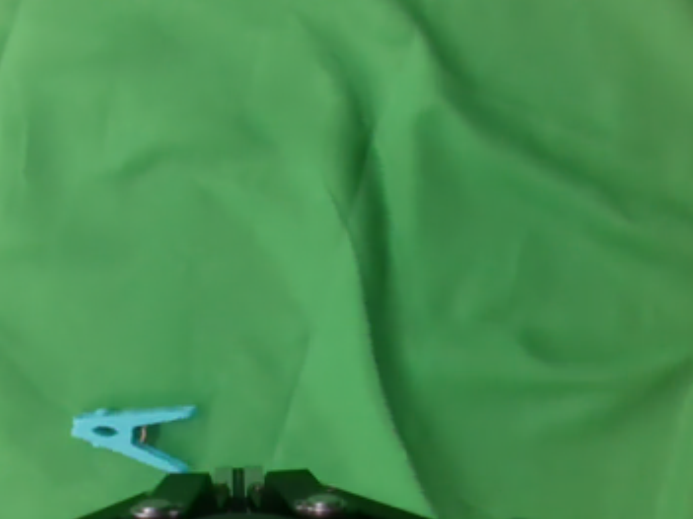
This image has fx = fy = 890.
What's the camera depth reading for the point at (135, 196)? Maybe 0.410 m.
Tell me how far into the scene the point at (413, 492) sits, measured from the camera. It's roughly 0.417 m from the lens.
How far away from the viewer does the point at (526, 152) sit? Somewhere near 0.429 m.
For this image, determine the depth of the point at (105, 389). Somewhere near 0.408 m.
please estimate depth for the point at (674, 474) I'd say 0.437 m.
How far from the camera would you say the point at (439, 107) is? That's 0.423 m.
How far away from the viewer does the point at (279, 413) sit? I'd estimate 0.417 m.
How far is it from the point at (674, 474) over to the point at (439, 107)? Best guess: 0.202 m.
